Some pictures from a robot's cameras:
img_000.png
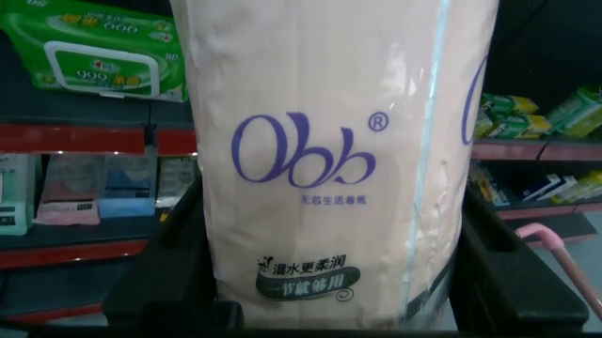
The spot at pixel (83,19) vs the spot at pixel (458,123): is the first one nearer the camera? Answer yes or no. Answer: no
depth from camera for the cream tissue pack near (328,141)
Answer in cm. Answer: 6.2 cm
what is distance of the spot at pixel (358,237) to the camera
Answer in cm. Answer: 7.0 cm
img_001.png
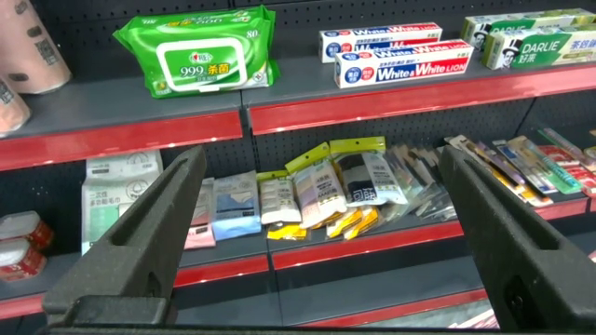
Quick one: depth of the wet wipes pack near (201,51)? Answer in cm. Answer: 41.5 cm
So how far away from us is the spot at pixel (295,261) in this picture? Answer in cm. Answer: 73.6 cm
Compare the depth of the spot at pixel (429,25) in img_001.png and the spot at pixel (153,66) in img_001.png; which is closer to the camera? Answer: the spot at pixel (153,66) in img_001.png
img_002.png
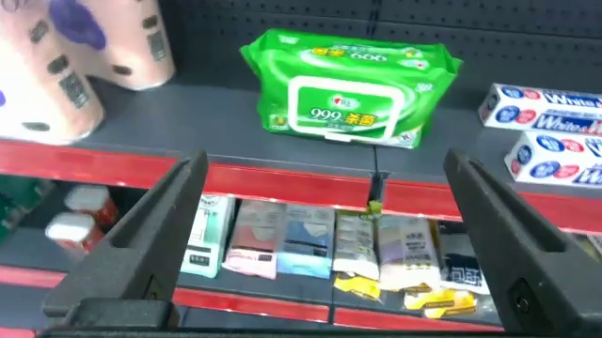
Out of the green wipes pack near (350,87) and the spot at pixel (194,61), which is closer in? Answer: the green wipes pack near (350,87)
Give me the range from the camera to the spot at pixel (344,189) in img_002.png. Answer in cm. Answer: 33.7 cm
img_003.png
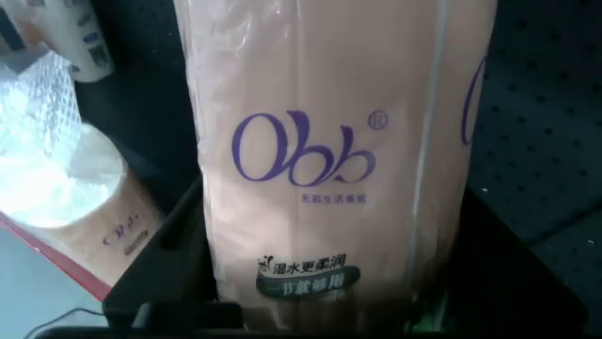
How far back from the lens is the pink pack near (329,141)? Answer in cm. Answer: 6.2 cm
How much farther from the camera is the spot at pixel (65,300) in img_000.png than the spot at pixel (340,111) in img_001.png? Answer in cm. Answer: 46.2 cm
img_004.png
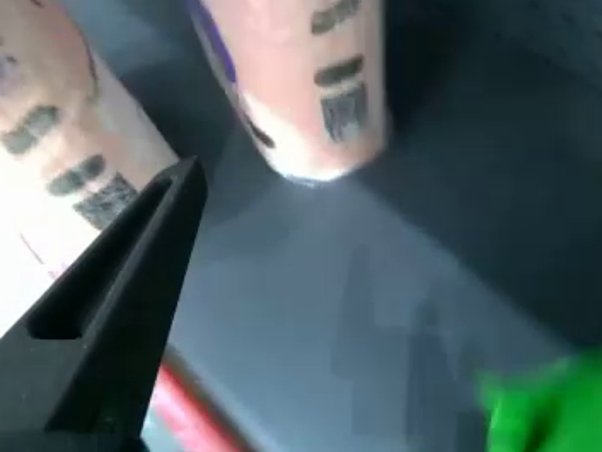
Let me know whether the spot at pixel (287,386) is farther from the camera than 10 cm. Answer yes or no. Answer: yes
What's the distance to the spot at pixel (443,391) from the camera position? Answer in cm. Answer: 25.1 cm
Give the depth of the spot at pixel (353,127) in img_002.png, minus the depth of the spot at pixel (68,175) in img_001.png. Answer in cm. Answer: -46.1 cm
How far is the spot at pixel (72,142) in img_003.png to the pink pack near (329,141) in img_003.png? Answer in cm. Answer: 16.9 cm
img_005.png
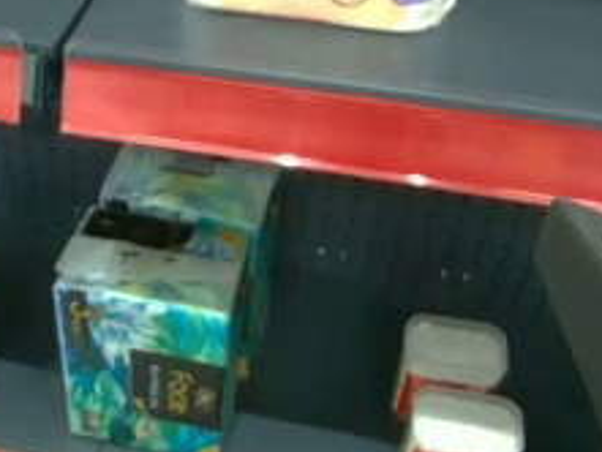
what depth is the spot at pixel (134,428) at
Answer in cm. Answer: 71.6 cm
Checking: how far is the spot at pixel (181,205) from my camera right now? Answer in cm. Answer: 69.0 cm
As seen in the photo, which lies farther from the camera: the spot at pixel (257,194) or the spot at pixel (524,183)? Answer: the spot at pixel (257,194)
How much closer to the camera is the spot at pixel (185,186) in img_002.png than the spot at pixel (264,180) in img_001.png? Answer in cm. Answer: 75.6 cm
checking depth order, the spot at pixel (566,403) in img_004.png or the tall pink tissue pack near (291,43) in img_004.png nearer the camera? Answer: the spot at pixel (566,403) in img_004.png
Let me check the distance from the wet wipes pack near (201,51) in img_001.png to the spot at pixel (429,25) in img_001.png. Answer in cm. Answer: 38.4 cm
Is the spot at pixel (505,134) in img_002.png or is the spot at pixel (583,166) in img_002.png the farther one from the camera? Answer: the spot at pixel (505,134) in img_002.png
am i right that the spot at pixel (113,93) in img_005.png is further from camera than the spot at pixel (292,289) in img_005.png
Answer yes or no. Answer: no
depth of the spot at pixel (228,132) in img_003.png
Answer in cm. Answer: 6.4 cm
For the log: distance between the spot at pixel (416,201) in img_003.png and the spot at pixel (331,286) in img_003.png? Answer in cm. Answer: 2.8 cm
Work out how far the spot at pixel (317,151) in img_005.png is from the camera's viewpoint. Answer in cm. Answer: 47.9 cm
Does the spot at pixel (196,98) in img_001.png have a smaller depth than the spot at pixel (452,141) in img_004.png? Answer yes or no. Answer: no
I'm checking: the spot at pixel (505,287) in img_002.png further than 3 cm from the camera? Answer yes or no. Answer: yes
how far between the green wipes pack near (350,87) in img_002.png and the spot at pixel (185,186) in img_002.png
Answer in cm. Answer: 23.4 cm
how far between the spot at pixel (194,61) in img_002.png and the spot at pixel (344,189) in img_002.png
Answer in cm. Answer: 32.4 cm
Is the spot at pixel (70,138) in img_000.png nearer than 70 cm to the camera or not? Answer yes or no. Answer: yes
